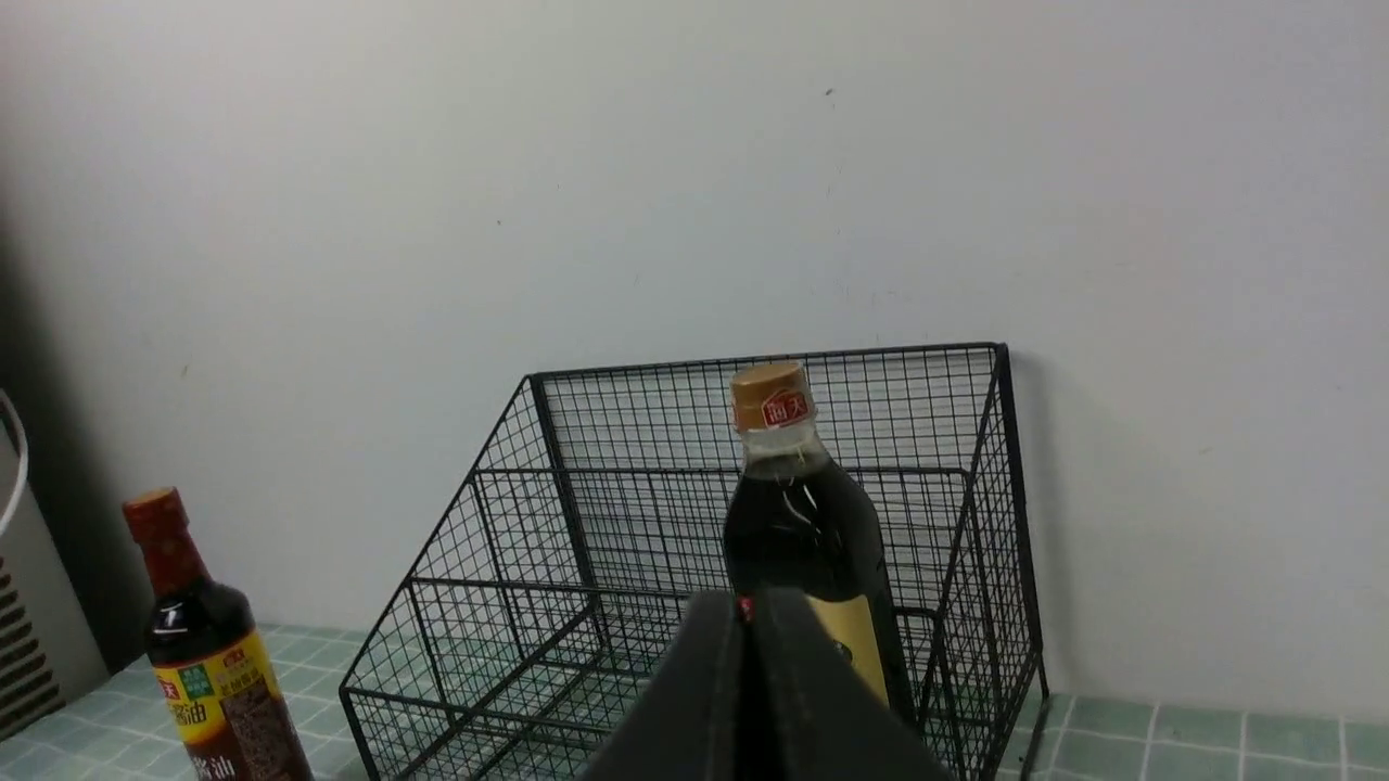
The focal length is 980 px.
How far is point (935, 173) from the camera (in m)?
0.58
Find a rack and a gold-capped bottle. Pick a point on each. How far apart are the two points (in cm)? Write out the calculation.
Rack: at (608, 542), depth: about 78.7 cm
Gold-capped bottle: at (804, 521), depth: about 41.0 cm
Gap in the image plane: about 13.7 cm
Depth gap = 78.7 - 41.0 = 37.7 cm
Total distance = sqrt(gap in the image plane^2 + depth gap^2) = sqrt(13.7^2 + 37.7^2) = 40.1 cm
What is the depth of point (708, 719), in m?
0.09
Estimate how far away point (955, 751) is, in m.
0.52
